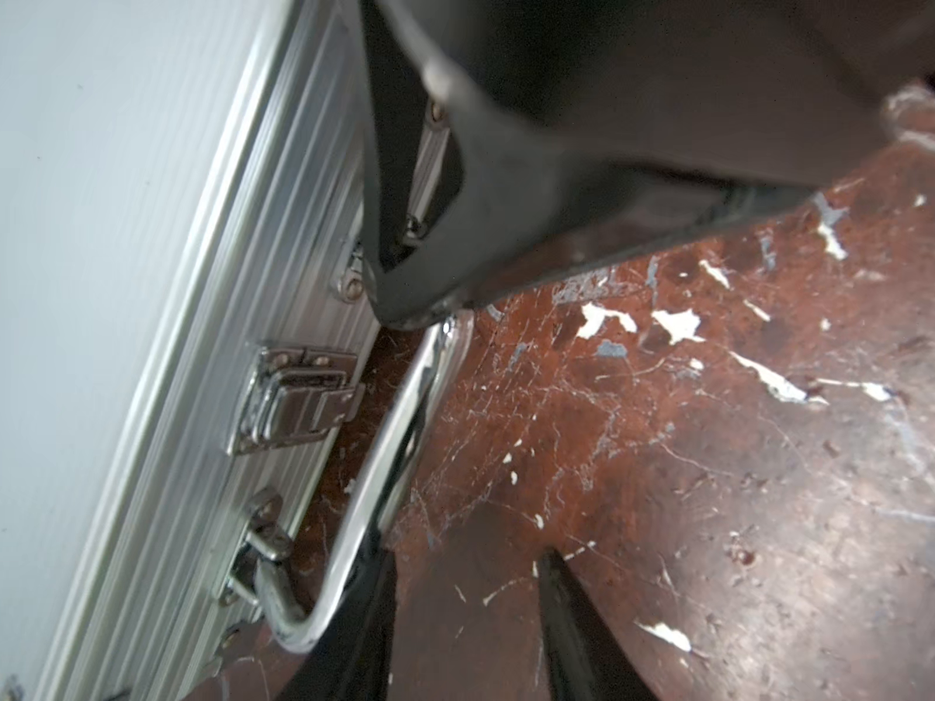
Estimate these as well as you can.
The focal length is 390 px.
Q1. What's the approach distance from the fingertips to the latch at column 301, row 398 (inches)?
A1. I'd say 0.9 inches.

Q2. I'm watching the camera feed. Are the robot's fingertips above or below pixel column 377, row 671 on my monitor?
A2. In the picture, the robot's fingertips are above pixel column 377, row 671.

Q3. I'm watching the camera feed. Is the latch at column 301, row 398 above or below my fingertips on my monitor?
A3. The latch at column 301, row 398 appears above the fingertips in the picture.

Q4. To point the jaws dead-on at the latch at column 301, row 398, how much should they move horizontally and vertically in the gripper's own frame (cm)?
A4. The gripper should go 4.2 centimetres to the left and 3.1 centimetres up.

